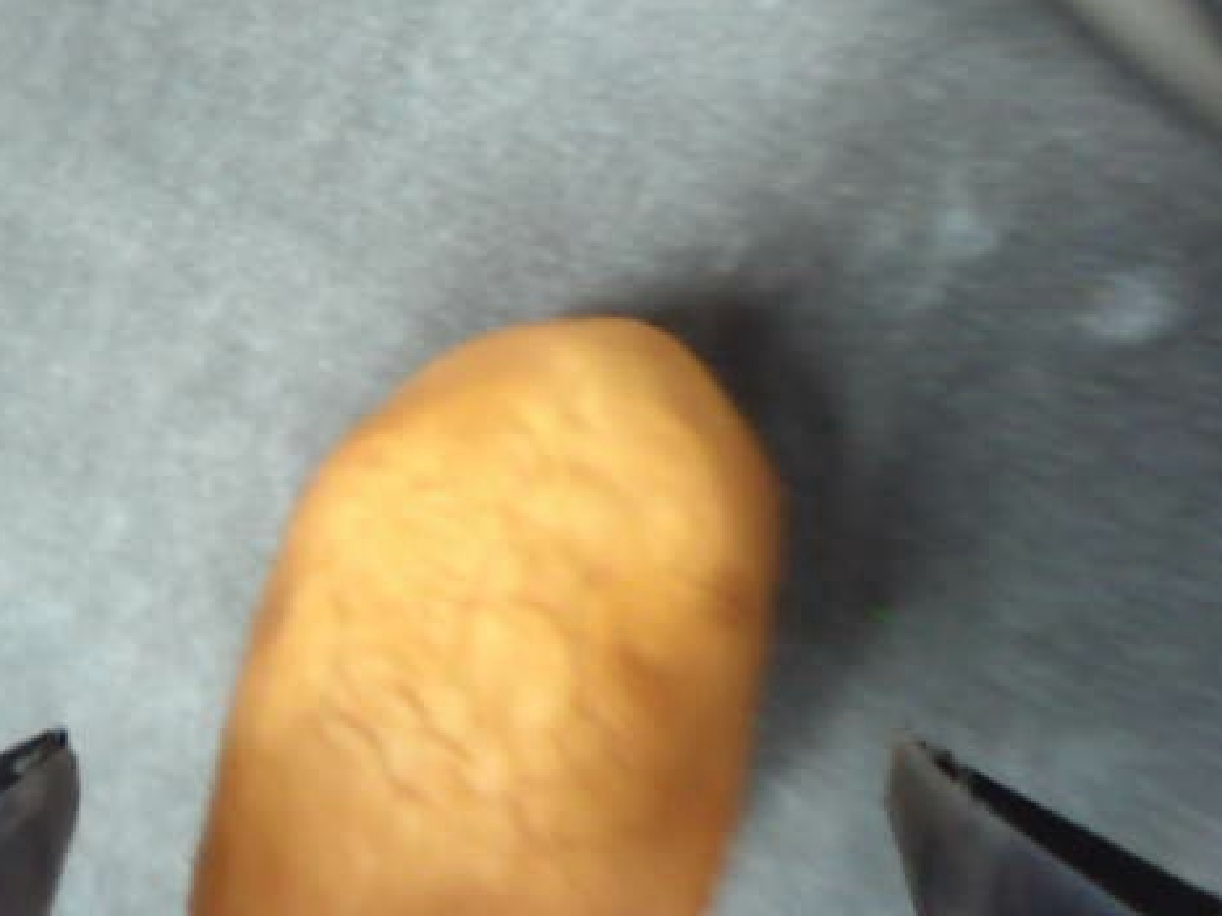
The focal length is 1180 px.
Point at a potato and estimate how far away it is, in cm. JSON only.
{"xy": [482, 760], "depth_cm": 10.8}
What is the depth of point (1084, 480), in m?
0.15
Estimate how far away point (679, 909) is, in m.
0.11
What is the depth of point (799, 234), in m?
0.15
